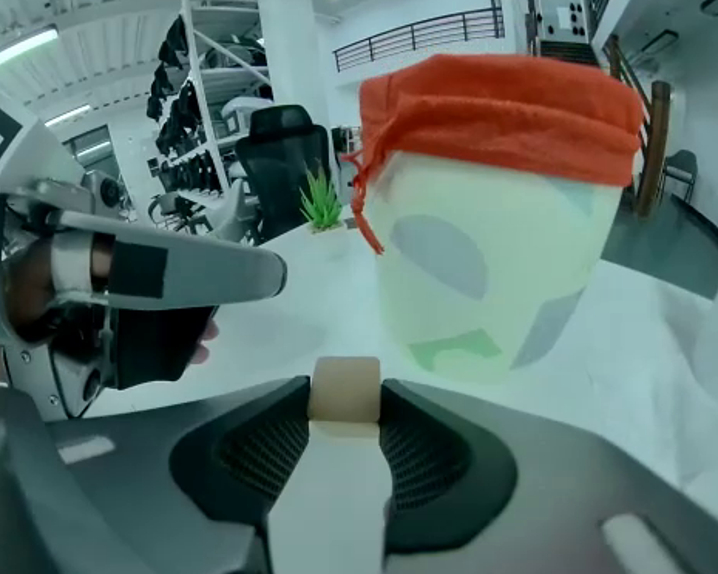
> Locate the container with one point. Format: JSON
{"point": [502, 247]}
